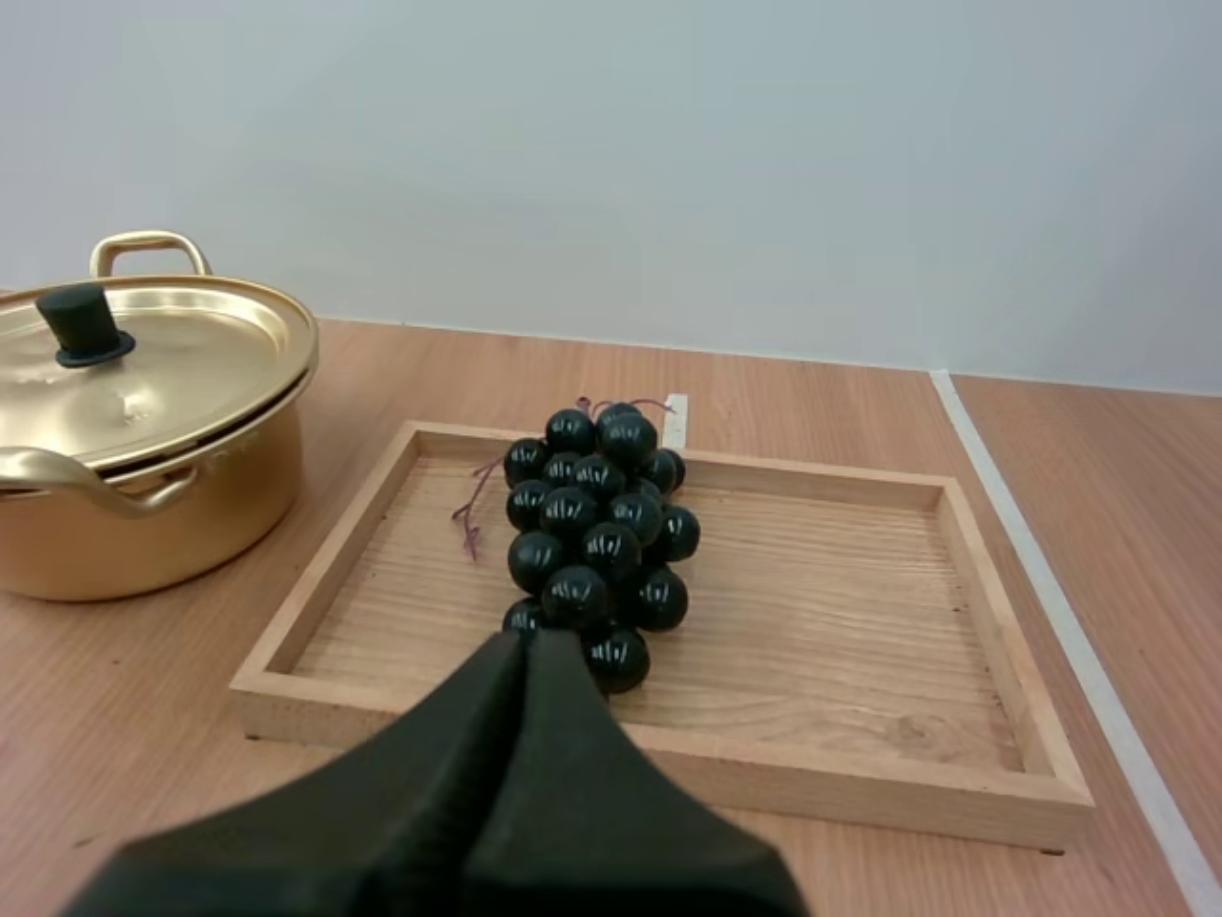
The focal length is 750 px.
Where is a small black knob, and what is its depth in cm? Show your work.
Pixel: (79, 316)
Edge pixels: (72, 287), (100, 362)
Span in pixels = sqrt((100 - 72)**2 + (362 - 287)**2) = 80 px
True span ~ 2.9 cm
Distance from the camera = focal length * true span / span in pixels = 750 * 2.9 / 80 = 27.2 cm
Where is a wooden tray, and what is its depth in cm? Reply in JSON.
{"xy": [846, 677], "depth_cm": 26.3}
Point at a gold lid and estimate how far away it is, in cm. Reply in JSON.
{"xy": [226, 344], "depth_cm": 31.6}
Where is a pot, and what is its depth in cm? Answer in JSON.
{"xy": [149, 430], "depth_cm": 26.2}
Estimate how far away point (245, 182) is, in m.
0.451
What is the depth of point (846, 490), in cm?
33.9
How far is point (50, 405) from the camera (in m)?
0.265
